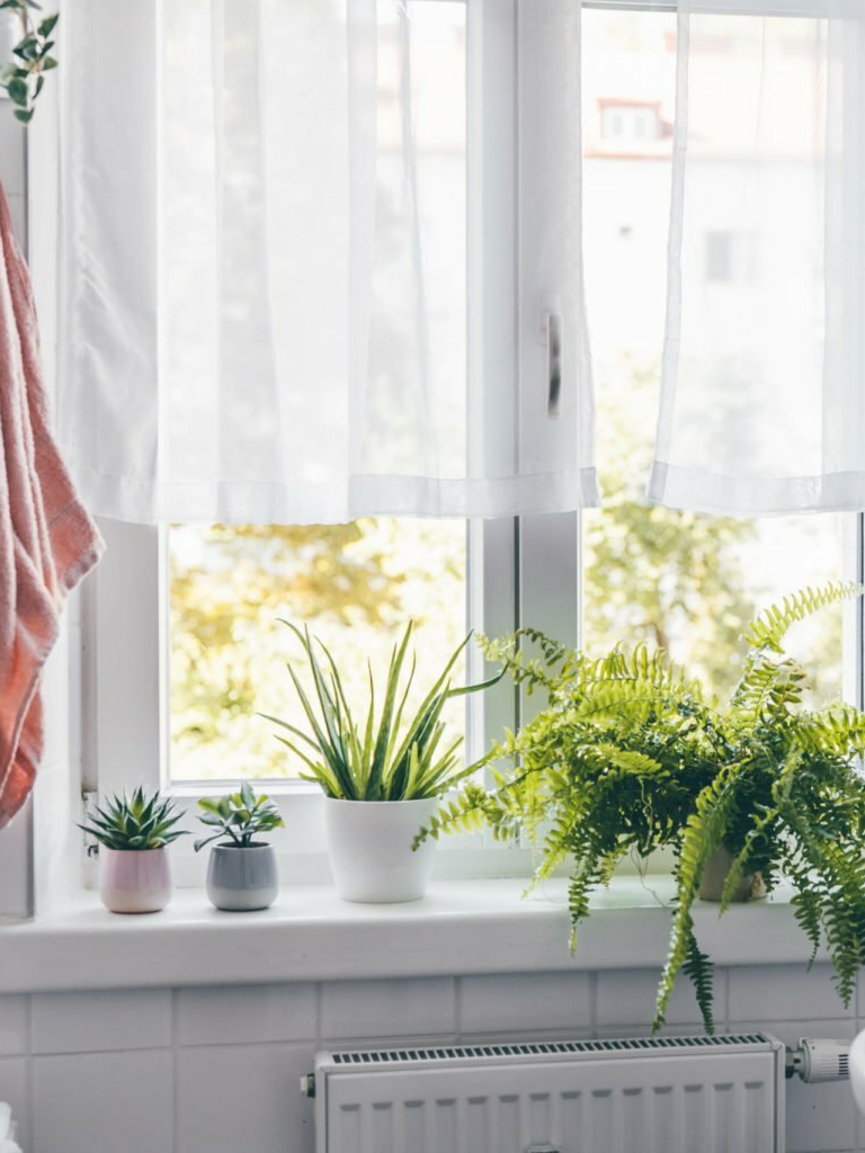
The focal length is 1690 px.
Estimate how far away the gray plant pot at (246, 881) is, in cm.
192.6
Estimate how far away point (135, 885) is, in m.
1.898
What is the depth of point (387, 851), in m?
1.965
